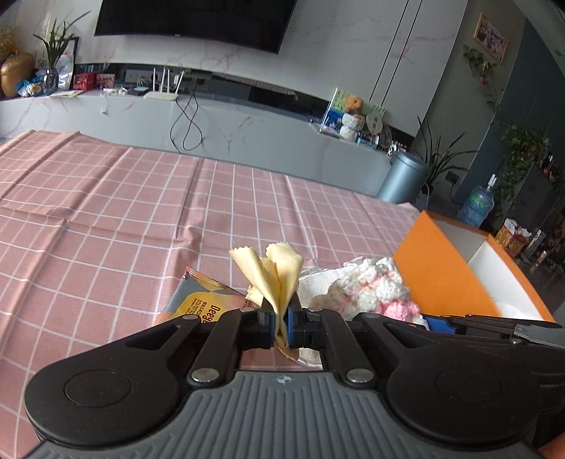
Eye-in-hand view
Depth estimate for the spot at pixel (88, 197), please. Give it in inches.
Depth: 13 in.
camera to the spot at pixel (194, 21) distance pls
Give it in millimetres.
The camera is 1090 mm from the spot at pixel (194, 21).
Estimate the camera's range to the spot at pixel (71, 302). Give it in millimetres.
It's 202 mm away.
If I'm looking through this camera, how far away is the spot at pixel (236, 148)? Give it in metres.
Roughly 1.47 m.
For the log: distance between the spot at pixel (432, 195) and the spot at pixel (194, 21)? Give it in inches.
It's about 93 in.
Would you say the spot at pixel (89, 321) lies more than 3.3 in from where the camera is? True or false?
True
